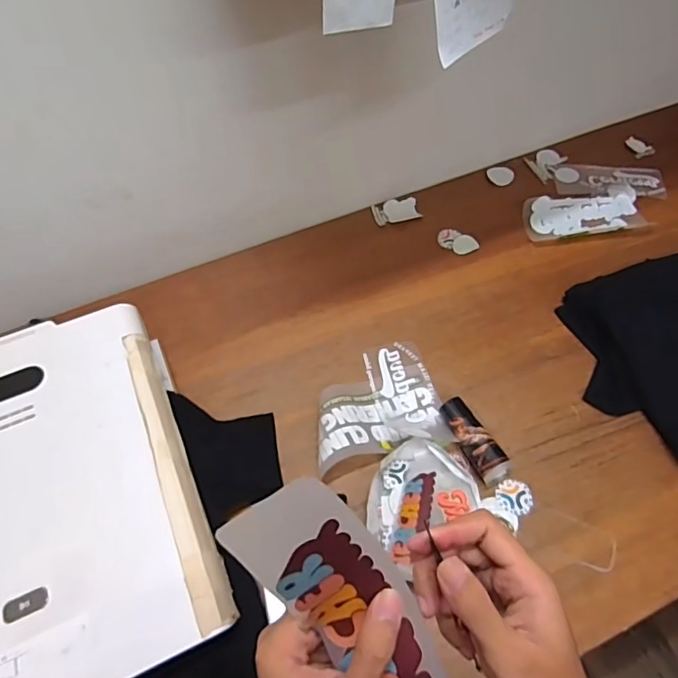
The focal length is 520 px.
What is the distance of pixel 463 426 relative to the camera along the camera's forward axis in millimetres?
826

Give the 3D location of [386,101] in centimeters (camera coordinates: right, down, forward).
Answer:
(9.6, -48.5, 105.0)

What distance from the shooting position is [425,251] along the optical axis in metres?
1.10

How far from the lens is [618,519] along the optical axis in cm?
78.1

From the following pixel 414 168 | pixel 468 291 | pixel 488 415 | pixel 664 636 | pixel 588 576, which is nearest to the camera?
pixel 588 576

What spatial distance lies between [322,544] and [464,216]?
998 millimetres

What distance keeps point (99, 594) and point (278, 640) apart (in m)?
0.40

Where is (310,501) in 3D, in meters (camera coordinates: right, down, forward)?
(-0.014, 0.076, 0.243)

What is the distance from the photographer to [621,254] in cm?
106.2

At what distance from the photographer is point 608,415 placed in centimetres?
88.0

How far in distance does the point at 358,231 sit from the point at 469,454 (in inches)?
21.68

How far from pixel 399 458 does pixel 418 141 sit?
27.55 inches

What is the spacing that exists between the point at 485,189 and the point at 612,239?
0.958 feet

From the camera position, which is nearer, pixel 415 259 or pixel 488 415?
pixel 488 415

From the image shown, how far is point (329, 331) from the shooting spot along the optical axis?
996 millimetres

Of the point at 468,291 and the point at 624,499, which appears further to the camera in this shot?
the point at 468,291

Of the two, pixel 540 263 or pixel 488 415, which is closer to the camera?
pixel 488 415

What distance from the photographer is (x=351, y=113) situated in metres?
1.04

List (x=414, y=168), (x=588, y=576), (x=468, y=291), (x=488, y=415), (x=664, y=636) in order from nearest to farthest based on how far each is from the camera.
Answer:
(x=588, y=576) < (x=488, y=415) < (x=468, y=291) < (x=414, y=168) < (x=664, y=636)

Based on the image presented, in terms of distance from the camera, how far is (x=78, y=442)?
0.69 metres

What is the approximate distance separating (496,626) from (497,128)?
114.9cm

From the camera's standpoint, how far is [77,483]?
650mm

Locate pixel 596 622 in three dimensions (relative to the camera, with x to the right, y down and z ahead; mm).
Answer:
(352, 389, 706)
